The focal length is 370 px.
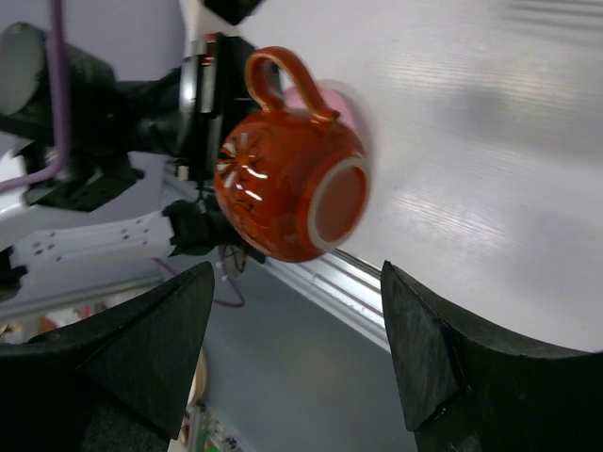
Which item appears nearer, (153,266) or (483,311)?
(483,311)

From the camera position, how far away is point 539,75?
351 millimetres

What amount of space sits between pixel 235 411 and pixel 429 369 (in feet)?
2.647

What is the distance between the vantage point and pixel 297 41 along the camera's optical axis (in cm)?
55.6

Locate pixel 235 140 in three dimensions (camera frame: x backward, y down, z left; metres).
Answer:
(-0.189, -0.043, 0.038)

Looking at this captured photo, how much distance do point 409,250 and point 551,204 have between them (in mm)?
164

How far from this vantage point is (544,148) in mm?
355

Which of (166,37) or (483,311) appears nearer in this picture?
(483,311)

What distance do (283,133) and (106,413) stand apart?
5.26 inches

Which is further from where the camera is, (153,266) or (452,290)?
(153,266)

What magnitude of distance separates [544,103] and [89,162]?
0.406m

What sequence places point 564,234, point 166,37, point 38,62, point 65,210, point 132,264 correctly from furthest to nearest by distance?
point 132,264, point 166,37, point 564,234, point 65,210, point 38,62

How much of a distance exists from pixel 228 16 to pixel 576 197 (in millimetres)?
340

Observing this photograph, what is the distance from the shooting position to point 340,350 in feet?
1.841

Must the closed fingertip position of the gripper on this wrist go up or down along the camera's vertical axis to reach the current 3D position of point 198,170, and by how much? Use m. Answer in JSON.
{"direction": "up", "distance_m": 0.054}

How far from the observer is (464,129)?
0.405 metres

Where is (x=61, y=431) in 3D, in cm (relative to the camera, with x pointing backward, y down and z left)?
(-6.4, 3.6, 4.3)

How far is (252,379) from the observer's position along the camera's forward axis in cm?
72.6

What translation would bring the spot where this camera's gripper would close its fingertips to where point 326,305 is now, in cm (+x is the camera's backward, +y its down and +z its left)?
(-42.0, 10.6, -3.3)

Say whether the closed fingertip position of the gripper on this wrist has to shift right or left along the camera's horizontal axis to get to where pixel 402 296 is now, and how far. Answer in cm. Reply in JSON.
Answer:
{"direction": "right", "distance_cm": 3.4}

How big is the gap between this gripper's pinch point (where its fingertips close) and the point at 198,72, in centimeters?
15.5

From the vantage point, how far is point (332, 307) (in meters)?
0.562

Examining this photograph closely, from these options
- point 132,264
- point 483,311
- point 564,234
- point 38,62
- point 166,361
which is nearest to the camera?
point 166,361

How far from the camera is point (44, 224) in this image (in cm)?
33.7

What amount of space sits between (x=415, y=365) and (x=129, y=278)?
0.891 meters

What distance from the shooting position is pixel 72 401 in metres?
0.062

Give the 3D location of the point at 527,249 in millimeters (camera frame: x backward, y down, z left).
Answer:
(-375, 25, -223)
